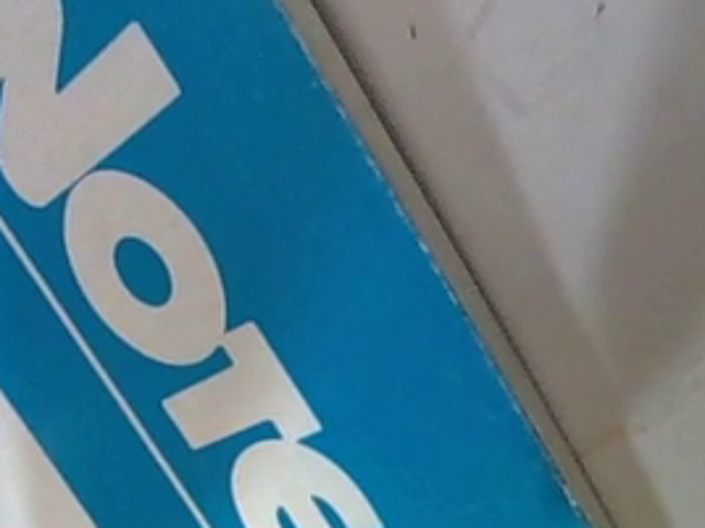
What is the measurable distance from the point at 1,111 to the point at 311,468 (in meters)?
0.041

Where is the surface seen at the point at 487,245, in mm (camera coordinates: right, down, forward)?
(10, -1, 73)

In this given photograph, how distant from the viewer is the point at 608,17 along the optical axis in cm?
6.2

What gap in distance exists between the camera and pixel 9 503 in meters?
0.125

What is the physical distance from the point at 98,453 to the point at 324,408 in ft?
0.109

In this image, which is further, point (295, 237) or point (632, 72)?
point (295, 237)

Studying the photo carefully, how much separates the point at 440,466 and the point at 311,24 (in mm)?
35

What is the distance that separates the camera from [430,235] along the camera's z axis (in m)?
0.075

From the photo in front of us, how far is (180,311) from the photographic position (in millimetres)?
94

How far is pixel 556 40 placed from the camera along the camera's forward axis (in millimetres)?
64

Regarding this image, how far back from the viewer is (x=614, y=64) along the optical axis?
0.063m

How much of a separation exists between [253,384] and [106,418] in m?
0.022

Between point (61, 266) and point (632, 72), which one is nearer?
point (632, 72)

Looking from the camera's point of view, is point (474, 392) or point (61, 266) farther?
point (61, 266)

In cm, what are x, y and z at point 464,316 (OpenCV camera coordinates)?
(0.8, 0.4, 7.6)

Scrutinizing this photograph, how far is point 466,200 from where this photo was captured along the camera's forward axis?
0.237 ft

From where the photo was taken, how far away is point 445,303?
7.6 centimetres

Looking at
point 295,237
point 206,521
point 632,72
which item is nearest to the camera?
point 632,72

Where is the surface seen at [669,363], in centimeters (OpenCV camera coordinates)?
(2.1, 0.7, 6.8)

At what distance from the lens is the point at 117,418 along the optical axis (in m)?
0.106

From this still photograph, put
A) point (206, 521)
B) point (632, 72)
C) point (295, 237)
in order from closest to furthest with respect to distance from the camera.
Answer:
point (632, 72) < point (295, 237) < point (206, 521)
